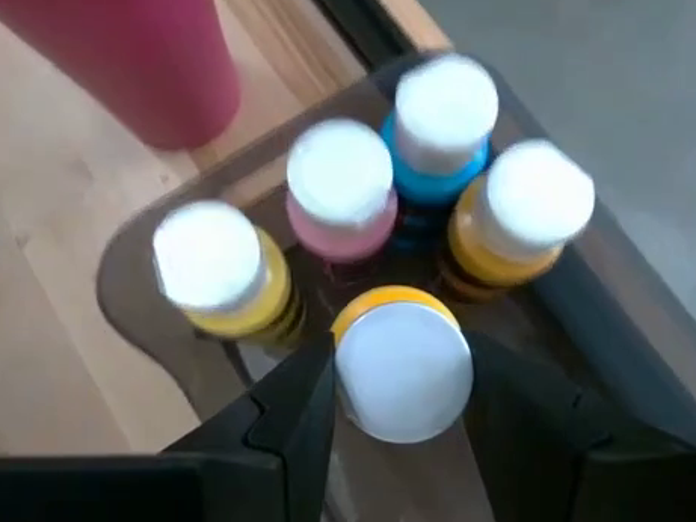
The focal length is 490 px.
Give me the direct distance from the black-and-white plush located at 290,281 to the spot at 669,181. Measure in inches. The camera can't see the black-and-white plush from here.
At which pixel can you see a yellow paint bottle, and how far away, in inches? 403,365, 3.6 inches
